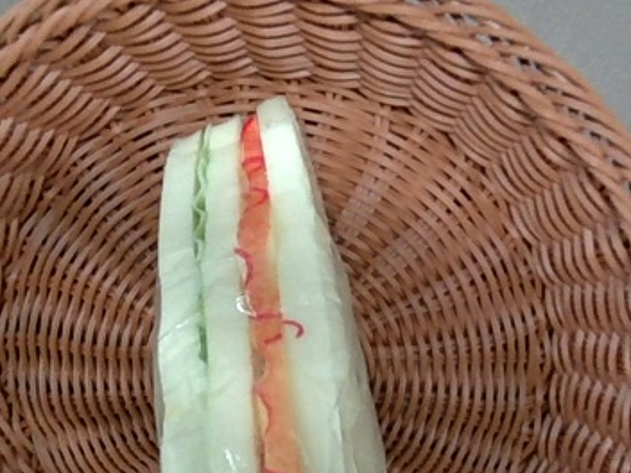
What's the distance to the spot at pixel (85, 25) from the camera position, in m? Answer: about 0.221 meters
What's the distance to the spot at pixel (112, 371) from the camera position, in m? Answer: about 0.277 meters
What's the distance to the spot at pixel (624, 108) from the camera position, in m? Answer: about 0.267 meters
What's the distance to the spot at pixel (587, 197) from the camera position, in m? Answer: about 0.225 meters
What's the distance to the spot at pixel (287, 85) from the camera position, in m? Answer: about 0.259 meters
